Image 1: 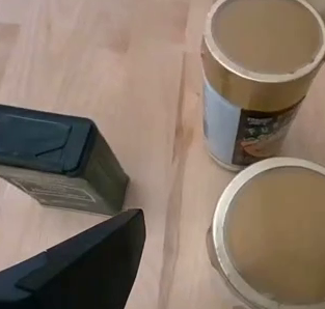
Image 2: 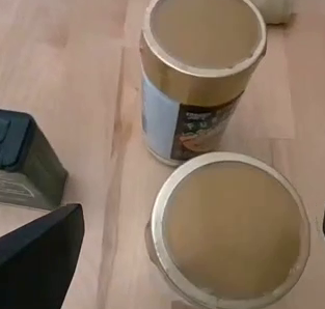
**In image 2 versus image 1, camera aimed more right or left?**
right

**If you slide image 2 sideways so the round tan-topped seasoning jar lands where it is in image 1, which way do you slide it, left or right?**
right

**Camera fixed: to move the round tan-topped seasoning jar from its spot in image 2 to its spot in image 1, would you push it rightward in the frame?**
yes

